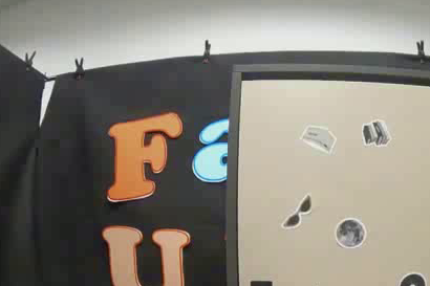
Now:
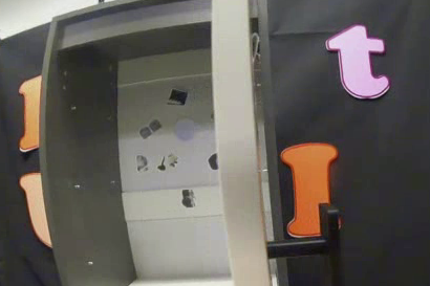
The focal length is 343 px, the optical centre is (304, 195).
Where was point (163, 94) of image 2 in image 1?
hidden
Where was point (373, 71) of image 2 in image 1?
out of view
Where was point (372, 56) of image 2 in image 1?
out of view
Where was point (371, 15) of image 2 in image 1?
out of view
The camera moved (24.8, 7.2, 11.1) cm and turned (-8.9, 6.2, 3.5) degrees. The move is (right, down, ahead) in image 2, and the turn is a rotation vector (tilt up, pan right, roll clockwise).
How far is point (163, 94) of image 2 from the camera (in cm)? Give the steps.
In image 1: hidden, so can't triangulate
Depth: about 69.4 cm
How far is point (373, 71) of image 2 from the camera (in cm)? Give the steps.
In image 1: out of view, so can't triangulate
Depth: about 96.6 cm
